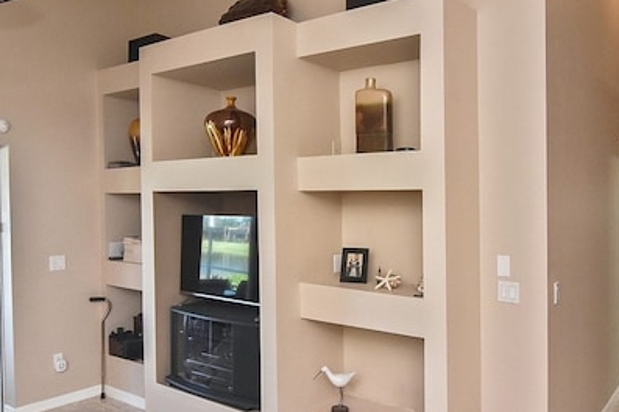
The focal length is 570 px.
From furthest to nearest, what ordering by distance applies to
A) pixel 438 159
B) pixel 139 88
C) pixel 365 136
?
pixel 139 88 > pixel 365 136 > pixel 438 159

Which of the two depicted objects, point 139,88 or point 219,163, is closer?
point 219,163

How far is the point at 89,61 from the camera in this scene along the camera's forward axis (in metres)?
4.65

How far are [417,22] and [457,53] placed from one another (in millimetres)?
260

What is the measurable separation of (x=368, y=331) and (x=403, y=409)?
0.50m

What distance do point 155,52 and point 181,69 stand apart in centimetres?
27

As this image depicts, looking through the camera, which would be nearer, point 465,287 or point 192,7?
point 465,287

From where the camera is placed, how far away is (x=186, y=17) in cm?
456

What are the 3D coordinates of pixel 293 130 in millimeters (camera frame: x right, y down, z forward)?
(-84, -438, 3314)

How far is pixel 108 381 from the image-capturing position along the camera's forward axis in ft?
15.5

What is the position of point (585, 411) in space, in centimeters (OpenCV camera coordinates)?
(173, 128, 346)

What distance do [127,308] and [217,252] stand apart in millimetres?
1498

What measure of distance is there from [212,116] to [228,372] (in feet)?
5.29

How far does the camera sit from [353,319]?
3.13 meters

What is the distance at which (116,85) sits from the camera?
179 inches

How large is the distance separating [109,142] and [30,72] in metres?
0.74

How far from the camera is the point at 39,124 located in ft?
14.5

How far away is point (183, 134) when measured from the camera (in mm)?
4139

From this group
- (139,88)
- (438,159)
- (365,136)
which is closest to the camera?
(438,159)

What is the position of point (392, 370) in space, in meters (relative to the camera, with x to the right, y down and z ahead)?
(0.51, 0.99, 3.45)

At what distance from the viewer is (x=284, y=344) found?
10.7 ft

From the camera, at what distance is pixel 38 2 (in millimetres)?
4331

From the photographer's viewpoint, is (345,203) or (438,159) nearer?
(438,159)
